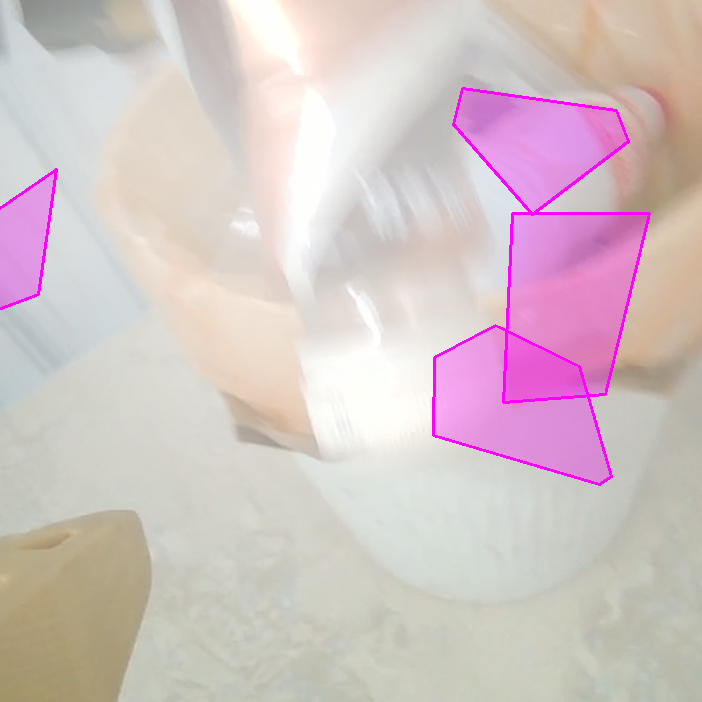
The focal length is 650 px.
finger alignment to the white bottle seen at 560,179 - right 4.1 cm, up 1.6 cm
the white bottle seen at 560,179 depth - 20.6 cm
